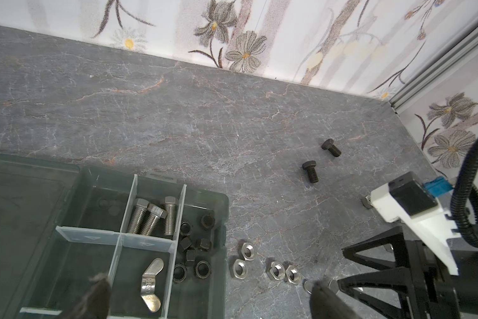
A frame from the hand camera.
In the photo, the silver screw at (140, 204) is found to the left of the gripper.
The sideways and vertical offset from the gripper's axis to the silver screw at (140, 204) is 4 in to the left and 3 in down.
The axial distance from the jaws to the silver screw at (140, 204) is 7 in.
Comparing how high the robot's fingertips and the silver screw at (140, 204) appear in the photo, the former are lower.
